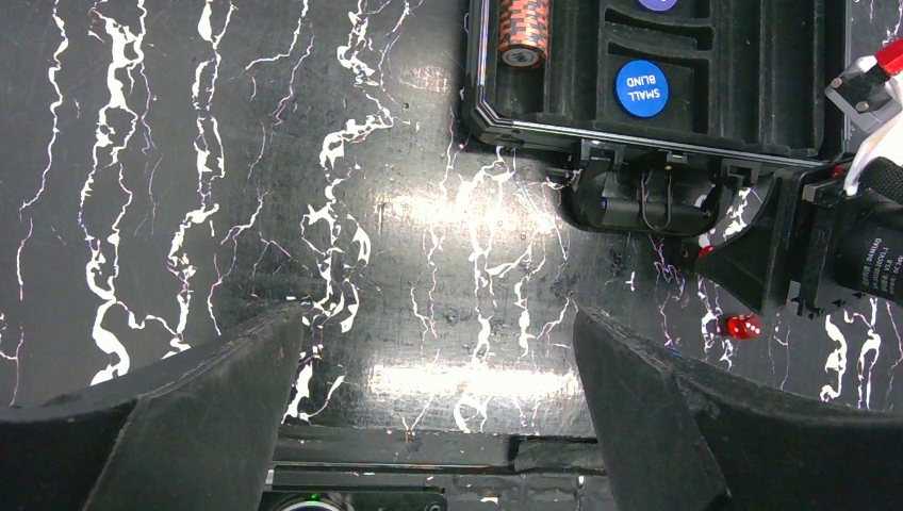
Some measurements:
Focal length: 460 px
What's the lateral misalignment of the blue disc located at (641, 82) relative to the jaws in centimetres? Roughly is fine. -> 17 right
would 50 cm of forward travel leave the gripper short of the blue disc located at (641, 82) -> no
